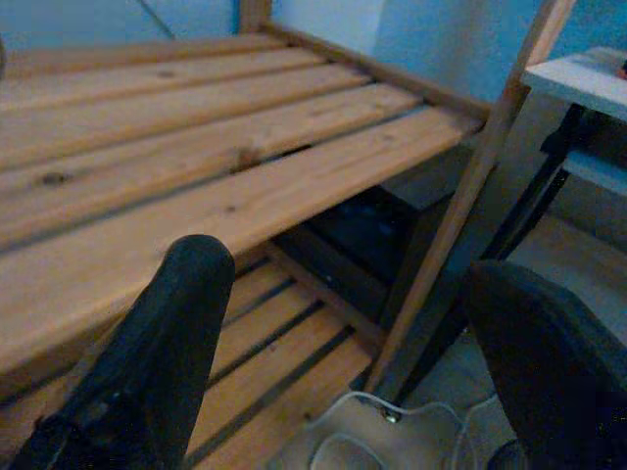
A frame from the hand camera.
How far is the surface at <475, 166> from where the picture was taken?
47.9 cm
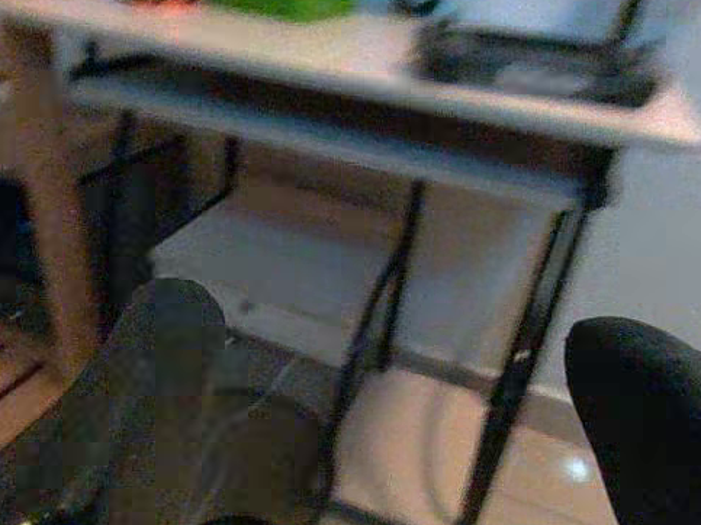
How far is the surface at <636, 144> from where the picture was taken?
44.4 cm
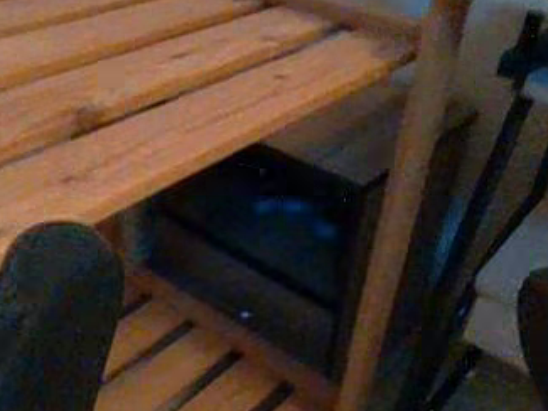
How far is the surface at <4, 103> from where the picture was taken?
41.4 cm
